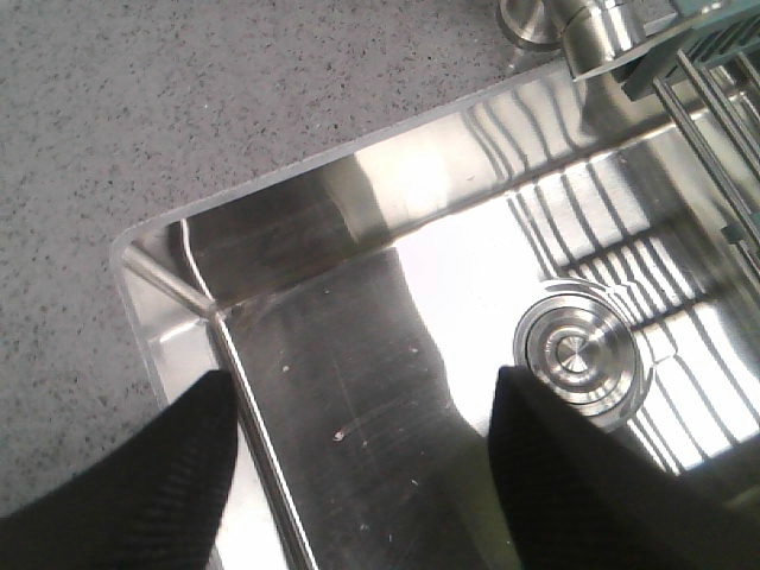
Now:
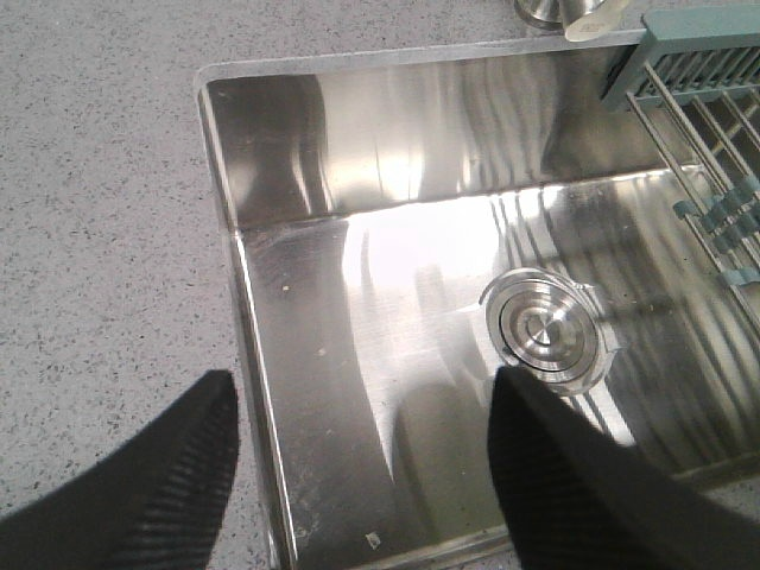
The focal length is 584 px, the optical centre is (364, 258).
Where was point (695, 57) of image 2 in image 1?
[739, 25]
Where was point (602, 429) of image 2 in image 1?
[651, 457]
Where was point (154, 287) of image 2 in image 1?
out of view
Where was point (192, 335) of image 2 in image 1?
out of view
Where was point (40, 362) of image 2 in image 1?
out of view
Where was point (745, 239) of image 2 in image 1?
out of view
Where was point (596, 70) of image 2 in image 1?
hidden
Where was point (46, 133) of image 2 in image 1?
out of view
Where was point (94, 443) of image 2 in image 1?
out of view
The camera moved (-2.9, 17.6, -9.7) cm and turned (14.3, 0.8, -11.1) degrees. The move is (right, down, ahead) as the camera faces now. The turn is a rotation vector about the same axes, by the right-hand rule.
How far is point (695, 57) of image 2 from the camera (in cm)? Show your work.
Same point in image 1: (739, 25)
Lens distortion: small
Corrected for the turn = (739, 25) rotated by (-14.3, -0.8, 11.1) degrees = (732, 252)
Disparity in y = 252 − 57 = 195 px
Pixels from centre = 252 − 258 = -6 px
Depth = (focal length × move down − pixels from centre × move ahead) ÷ disparity = (584 × 17.6 − (-6) × (-9.7)) ÷ 195 = (10278.4 − 58.2) ÷ 195 = 10220.2 ÷ 195 = 52.4 cm
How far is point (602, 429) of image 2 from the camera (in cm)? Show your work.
Same point in image 1: (651, 457)
Lens distortion: small
Corrected for the turn = (651, 457) rotated by (-14.3, -0.8, 11.1) degrees = (616, 698)
Disparity in y = 698 − 429 = 269 px
Pixels from centre = 698 − 258 = 440 px
Depth = (focal length × move down − pixels from centre × move ahead) ÷ disparity = (584 × 17.6 − 440 × (-9.7)) ÷ 269 = (10278.4 − (-4268)) ÷ 269 = 14546.4 ÷ 269 = 54.1 cm
